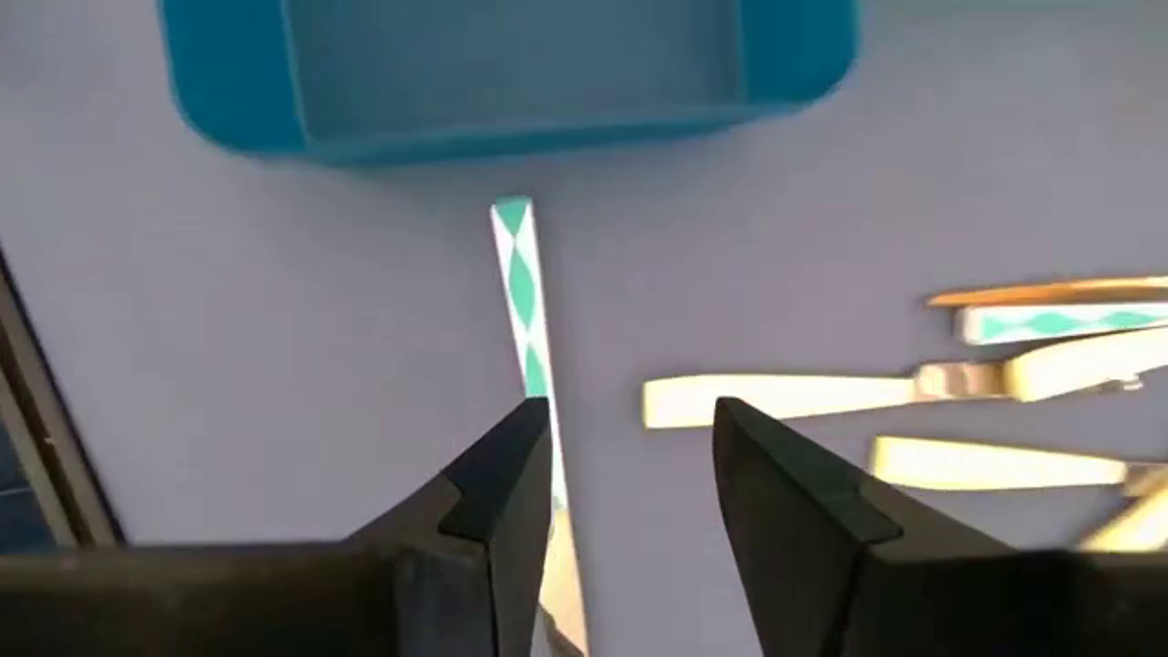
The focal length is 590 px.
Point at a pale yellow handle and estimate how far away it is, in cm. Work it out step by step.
Location: (789, 398)
Opposite edges: (644, 404), (913, 387)
Size in the image = √((913 - 644)² + (404 - 387)²) = 270 px
Actual size ≈ 11.4 cm
Depth = focal length × actual size / size in the image = 590 × 11.4 / 270 = 24.9 cm
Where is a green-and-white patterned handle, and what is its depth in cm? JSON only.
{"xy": [991, 325], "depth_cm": 24.1}
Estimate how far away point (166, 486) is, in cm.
23.4
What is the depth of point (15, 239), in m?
0.218
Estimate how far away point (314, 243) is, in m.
0.226
